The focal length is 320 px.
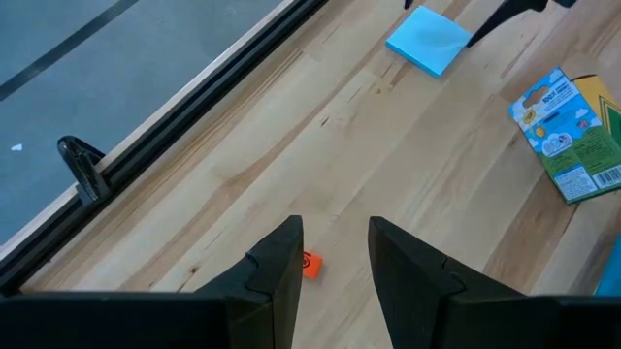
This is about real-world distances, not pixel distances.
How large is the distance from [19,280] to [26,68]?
1.754m

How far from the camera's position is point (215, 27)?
5.213 ft

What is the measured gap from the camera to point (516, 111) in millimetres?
346

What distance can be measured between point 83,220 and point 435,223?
1.150 feet

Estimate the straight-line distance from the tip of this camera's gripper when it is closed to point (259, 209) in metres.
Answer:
0.218

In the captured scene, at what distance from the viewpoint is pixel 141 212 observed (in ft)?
1.037

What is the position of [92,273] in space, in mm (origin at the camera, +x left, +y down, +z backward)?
(210, 92, -296)

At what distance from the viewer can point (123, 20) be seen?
160.2cm

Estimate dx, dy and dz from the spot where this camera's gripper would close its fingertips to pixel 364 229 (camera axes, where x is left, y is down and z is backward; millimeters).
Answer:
(-41, 32, -202)

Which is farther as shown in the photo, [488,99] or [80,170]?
[488,99]

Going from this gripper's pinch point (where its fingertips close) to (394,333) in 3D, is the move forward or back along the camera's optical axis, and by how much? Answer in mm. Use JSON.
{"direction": "back", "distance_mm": 26}

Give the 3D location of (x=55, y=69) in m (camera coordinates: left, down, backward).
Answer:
(1.241, -0.524, -1.500)

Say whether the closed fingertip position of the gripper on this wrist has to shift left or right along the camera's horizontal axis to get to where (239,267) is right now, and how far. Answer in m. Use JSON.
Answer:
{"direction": "left", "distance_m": 0.026}

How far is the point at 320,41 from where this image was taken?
38.8 centimetres

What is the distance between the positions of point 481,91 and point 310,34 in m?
0.216

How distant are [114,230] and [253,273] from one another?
1.011 ft

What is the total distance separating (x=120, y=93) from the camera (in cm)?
145.6

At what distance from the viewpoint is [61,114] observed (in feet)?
4.646

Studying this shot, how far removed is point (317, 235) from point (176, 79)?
144.4 cm

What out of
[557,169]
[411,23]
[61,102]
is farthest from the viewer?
[61,102]

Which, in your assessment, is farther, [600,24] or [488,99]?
[600,24]

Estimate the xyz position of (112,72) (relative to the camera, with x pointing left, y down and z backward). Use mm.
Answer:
(964, -507, -1495)

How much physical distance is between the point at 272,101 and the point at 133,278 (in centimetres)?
23.0

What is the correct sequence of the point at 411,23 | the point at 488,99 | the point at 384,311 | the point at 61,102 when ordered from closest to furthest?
the point at 384,311 → the point at 488,99 → the point at 411,23 → the point at 61,102

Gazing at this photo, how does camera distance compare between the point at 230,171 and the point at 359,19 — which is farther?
the point at 359,19

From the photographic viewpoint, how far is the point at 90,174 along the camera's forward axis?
0.302 meters

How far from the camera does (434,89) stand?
1.198 ft
